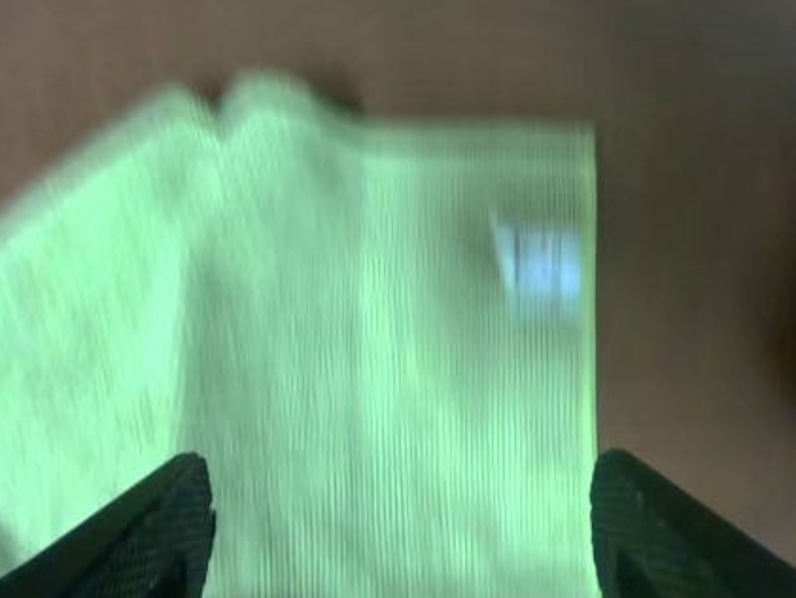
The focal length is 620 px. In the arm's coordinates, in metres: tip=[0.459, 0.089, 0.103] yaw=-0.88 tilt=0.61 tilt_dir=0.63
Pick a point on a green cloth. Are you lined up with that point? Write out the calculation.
Green cloth: pixel (224, 298)
Where the gripper would land if it went straight down: (379, 439)
Gap right in the picture ≈ -0.052 m
Gap up in the picture ≈ 0.046 m
Picture right, in the arm's axes = (cos(yaw), sin(yaw)) = (cos(-0.88), sin(-0.88)) = (0.637, -0.771)
Picture up, in the arm's axes = (-sin(yaw), cos(yaw)) = (0.771, 0.637)
Move = gap right × picture right + gap up × picture up = -0.052 × (0.637, -0.771) + 0.046 × (0.771, 0.637) = (0.002, 0.069) m
New position = tip + move = (0.459, 0.089) + (0.002, 0.069) = (0.461, 0.158) m
Distance to move = √(0.002² + 0.069²) = 0.069 m
Lined up (within 0.02 m)? 0.069 ≥ 0.02, so no
